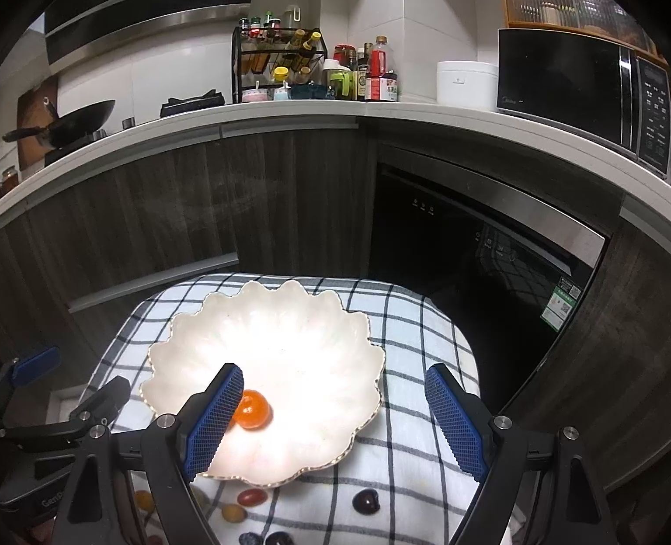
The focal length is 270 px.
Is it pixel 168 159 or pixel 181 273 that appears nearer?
pixel 168 159

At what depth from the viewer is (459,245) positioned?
1.690 ft

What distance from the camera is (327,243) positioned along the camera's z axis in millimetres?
823

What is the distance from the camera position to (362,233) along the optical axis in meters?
0.854

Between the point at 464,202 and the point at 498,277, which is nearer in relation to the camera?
the point at 498,277

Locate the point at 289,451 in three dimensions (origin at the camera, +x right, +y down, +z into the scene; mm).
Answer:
(-49, 188, 237)

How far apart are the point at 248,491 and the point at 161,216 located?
2.024ft

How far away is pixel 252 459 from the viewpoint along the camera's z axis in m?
0.223

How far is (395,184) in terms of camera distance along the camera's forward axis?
654 millimetres

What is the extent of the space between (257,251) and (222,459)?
1.927ft

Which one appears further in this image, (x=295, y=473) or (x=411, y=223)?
(x=411, y=223)

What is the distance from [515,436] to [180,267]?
2.489 feet

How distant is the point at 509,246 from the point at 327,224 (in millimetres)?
516

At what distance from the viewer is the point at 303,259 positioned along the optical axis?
81.8cm

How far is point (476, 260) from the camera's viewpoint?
1.578 feet

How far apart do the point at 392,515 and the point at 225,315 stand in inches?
13.36

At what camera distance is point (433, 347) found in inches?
14.46

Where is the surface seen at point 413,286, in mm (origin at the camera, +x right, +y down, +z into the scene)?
(209, 35, 699)

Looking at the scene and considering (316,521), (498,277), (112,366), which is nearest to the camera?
(316,521)

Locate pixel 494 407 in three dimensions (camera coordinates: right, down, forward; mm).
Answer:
(364, 300, 478)

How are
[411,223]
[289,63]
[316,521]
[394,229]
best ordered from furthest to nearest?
[289,63]
[394,229]
[411,223]
[316,521]

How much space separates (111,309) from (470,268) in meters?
0.939

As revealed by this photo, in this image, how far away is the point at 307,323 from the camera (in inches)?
14.89
